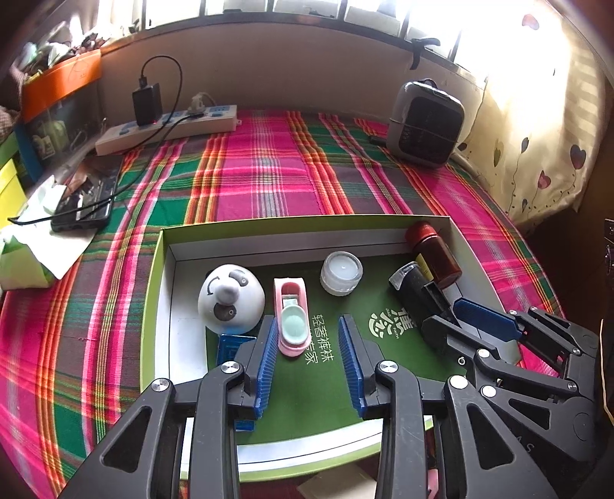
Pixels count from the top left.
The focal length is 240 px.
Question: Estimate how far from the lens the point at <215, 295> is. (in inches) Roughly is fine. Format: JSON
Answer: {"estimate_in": 5}

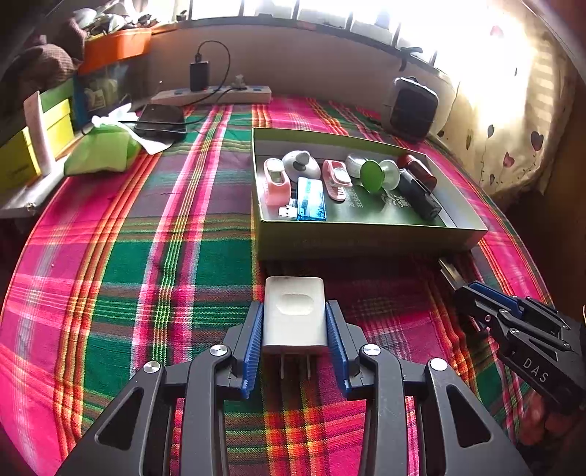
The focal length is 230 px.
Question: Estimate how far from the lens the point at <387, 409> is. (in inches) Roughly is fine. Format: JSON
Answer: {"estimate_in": 2}

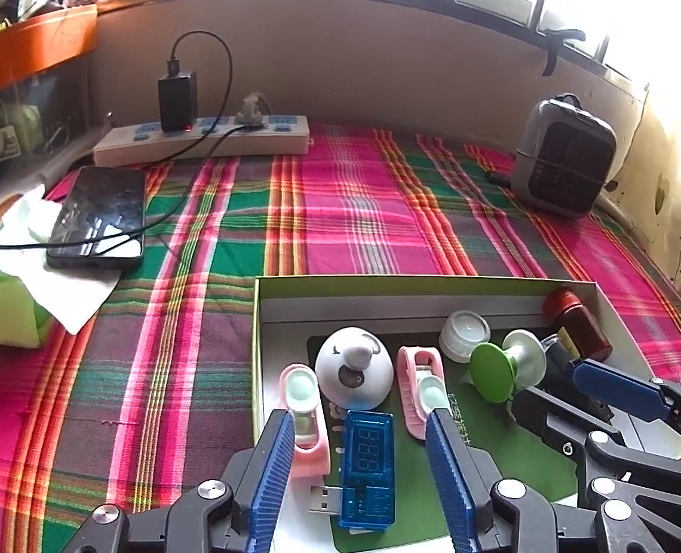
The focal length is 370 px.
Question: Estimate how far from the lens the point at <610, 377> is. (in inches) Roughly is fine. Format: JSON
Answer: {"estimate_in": 6}

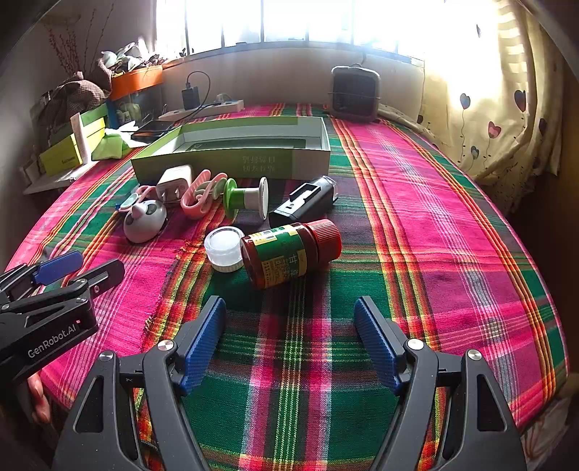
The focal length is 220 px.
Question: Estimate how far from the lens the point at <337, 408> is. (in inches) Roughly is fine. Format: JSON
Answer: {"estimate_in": 3}

